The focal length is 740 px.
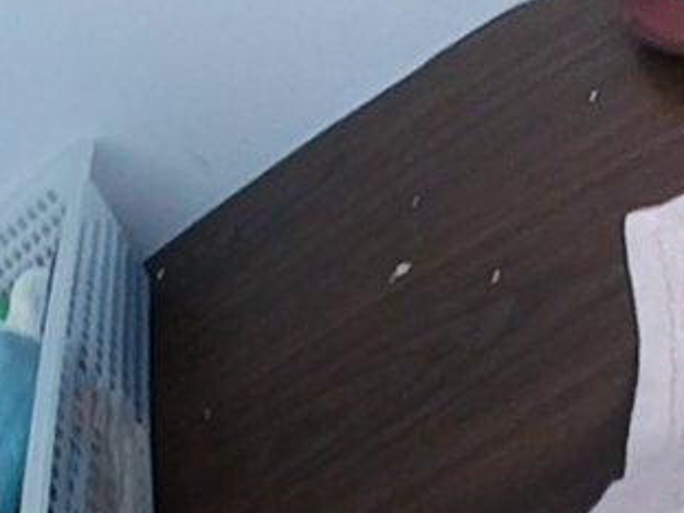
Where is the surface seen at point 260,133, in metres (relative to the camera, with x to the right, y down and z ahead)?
(-0.056, -0.085, 0.506)

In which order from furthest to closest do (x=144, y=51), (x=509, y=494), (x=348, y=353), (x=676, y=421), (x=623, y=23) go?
(x=144, y=51), (x=623, y=23), (x=348, y=353), (x=509, y=494), (x=676, y=421)

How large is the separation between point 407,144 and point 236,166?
135 millimetres

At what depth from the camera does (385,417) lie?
310mm

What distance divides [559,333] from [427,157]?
16.2 cm

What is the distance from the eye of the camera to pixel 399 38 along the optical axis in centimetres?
48.3

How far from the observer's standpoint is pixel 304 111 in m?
0.501

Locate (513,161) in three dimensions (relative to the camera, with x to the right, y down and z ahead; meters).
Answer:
(0.087, -0.050, 0.373)

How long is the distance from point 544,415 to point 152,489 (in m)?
0.212

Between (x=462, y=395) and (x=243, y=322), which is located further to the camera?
(x=243, y=322)

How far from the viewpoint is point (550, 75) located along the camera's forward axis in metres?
0.407

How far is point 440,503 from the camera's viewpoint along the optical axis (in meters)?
0.266

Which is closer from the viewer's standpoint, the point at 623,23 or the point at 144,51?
the point at 623,23

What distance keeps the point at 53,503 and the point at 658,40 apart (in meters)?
0.346

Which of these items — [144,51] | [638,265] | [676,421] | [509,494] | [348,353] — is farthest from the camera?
[144,51]

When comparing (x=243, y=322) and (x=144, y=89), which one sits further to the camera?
(x=144, y=89)

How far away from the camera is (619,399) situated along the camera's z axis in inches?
9.94

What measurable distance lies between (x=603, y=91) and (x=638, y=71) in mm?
23

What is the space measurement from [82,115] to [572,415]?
0.370 meters

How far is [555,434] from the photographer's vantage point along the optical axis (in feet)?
0.846

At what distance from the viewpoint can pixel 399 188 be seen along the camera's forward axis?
414mm

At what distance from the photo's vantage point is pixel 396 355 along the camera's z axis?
0.331 metres

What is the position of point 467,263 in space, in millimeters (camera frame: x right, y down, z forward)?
(59, 3, 345)
